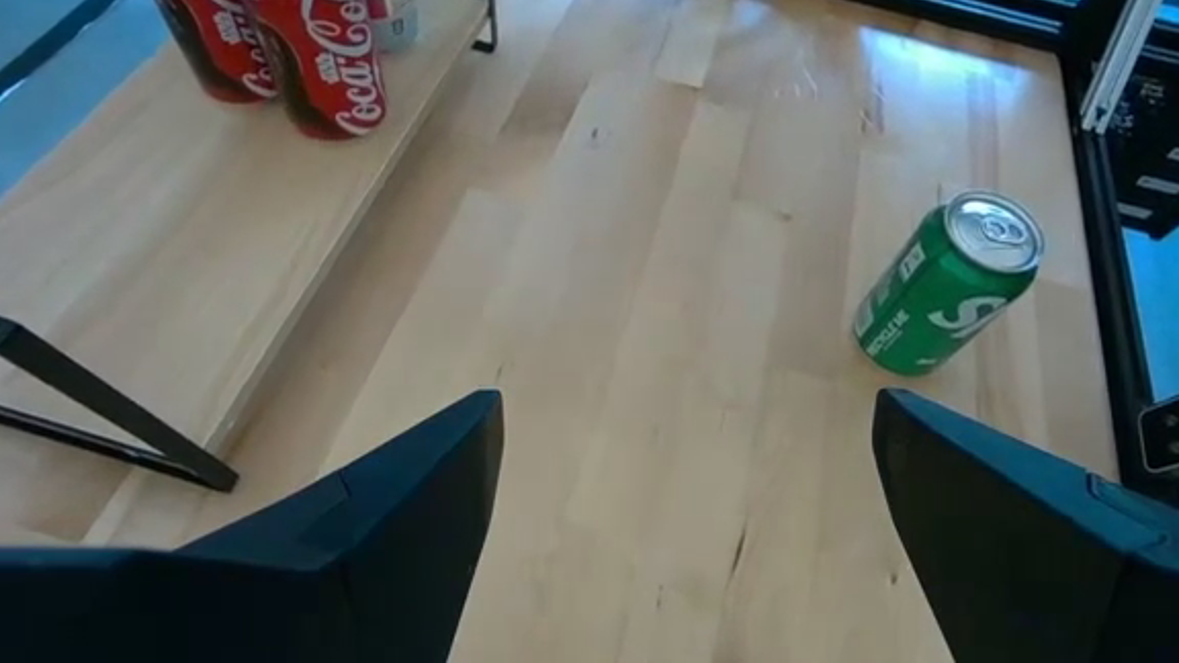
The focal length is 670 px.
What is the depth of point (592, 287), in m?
0.453
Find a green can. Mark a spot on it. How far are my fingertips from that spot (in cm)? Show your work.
Where the fingertips would meet: at (681, 417), depth ~ 11.0 cm
Green can: at (963, 271), depth ~ 34.6 cm
Ahead = object depth - fingertip depth = 34.6 - 11.0 = 23.6 cm
Right of the fingertips ~ 17.0 cm
Down from the fingertips ~ -3.5 cm
Straight-line distance = sqrt(ahead**2 + right**2 + down**2) = sqrt(23.6**2 + 17.0**2 + (-3.5)**2) = 29.3 cm
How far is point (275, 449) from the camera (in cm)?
37.5
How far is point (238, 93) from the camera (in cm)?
43.3
